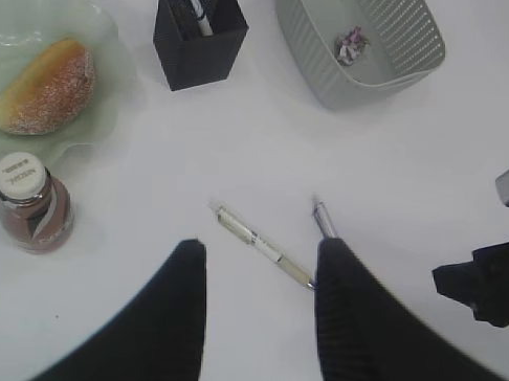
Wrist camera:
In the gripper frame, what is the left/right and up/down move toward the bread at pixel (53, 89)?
Left 19.8 centimetres and down 6.0 centimetres.
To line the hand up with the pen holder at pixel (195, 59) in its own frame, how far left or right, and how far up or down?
Left 6.7 centimetres and down 4.1 centimetres.
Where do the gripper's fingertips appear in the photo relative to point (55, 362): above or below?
Above.
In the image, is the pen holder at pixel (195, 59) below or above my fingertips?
Above.
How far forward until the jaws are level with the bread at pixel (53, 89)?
Around 38.1 centimetres.
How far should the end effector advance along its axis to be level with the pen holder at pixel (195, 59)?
Around 43.6 centimetres.
